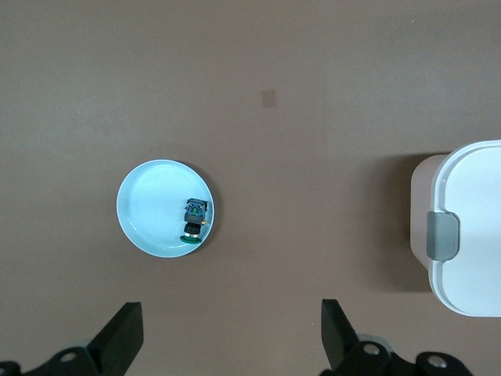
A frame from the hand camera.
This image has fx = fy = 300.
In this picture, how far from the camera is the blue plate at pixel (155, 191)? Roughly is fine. ~57 cm
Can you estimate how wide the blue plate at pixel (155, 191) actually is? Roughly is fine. ~18 cm
